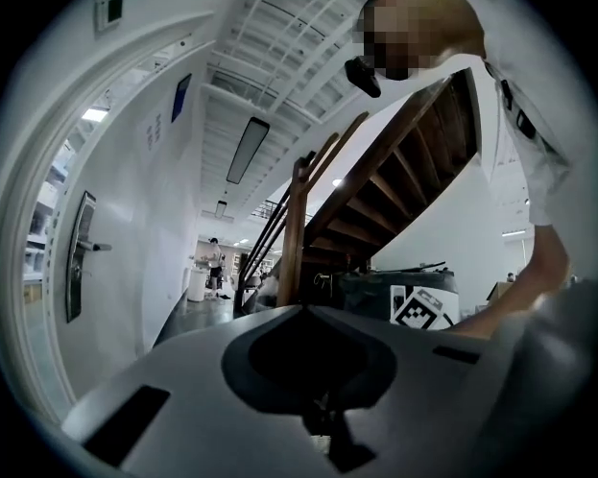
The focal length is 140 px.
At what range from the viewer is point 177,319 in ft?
5.650

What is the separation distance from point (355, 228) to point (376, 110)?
45.94 inches

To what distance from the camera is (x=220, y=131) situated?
55.40 inches

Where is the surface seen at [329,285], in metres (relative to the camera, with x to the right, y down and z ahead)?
(0.345, 0.528, 1.571)

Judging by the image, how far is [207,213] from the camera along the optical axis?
4.126 metres

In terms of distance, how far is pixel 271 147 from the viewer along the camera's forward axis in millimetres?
1707

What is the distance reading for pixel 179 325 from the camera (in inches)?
61.52

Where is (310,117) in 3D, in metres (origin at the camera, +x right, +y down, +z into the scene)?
(0.098, -1.069, 1.039)

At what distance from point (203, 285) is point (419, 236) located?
4279mm

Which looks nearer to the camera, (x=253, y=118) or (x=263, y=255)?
(x=253, y=118)

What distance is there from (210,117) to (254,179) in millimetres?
1298

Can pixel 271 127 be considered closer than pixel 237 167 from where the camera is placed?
Yes

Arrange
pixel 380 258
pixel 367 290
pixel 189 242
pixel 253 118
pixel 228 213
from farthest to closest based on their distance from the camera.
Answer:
pixel 228 213, pixel 189 242, pixel 380 258, pixel 253 118, pixel 367 290

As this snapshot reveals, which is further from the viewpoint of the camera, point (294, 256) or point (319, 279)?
point (319, 279)

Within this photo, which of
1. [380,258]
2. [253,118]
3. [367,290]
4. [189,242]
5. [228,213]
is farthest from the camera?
[228,213]

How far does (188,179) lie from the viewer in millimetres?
1579

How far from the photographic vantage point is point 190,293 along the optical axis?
279.3 cm

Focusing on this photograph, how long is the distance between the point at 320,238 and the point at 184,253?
2912 mm

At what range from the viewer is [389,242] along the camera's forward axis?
70.06 inches

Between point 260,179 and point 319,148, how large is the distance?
1.356 metres

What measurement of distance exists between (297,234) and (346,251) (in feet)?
2.404

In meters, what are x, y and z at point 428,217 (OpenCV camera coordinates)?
(1.628, -0.263, 1.439)

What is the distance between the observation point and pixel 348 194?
1.060m
